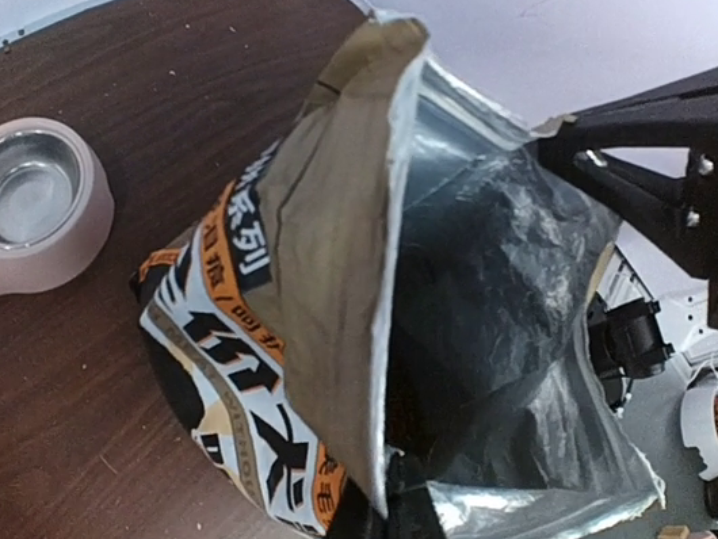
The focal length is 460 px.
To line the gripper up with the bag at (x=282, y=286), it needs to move 27mm to the left.
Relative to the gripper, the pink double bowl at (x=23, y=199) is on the left.
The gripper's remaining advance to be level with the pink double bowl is 247mm.
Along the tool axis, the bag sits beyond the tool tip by 39mm.
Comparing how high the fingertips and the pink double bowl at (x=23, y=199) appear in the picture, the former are lower.
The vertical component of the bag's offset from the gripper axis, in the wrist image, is 27mm up.
